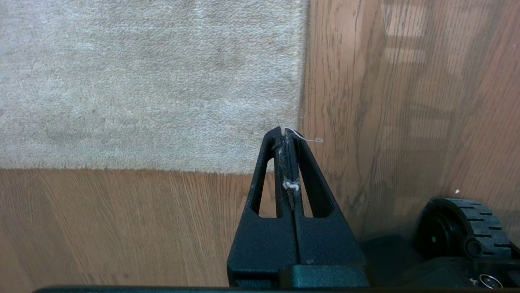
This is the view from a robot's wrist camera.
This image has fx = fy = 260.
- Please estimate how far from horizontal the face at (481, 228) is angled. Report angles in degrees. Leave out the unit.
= 56
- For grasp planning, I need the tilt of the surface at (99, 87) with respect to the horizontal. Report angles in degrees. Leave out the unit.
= 1
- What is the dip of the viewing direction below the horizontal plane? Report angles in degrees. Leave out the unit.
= 66
